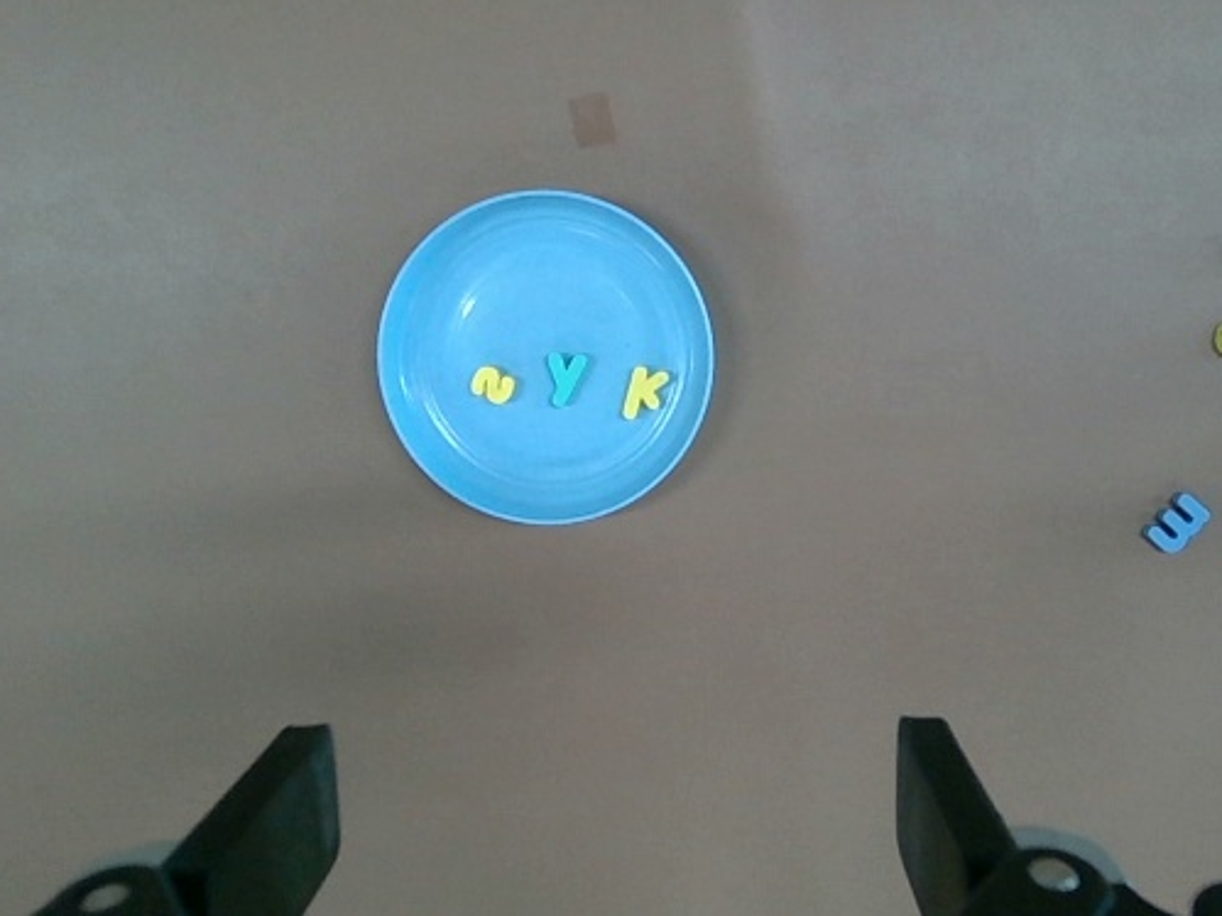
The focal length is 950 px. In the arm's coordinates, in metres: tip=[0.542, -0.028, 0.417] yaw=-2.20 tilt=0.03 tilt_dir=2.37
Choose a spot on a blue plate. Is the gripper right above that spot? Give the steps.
Blue plate: pixel (522, 277)
Where the gripper would land: (667, 404)
Offset right in the picture ≈ -0.086 m
Offset up in the picture ≈ 0.079 m
Picture right, in the arm's axes = (cos(yaw), sin(yaw)) = (cos(-2.20), sin(-2.20)) = (-0.589, -0.808)
Picture up, in the arm's axes = (-sin(yaw), cos(yaw)) = (0.808, -0.589)
Move = offset right × picture right + offset up × picture up = -0.086 × (-0.589, -0.808) + 0.079 × (0.808, -0.589) = (0.114, 0.023) m
Goal = tip + move = (0.542, -0.028) + (0.114, 0.023) = (0.656, -0.005) m
Length of the move = √(0.114² + 0.023²) = 0.116 m
Lined up (within 0.02 m)? 0.116 ≥ 0.02, so no
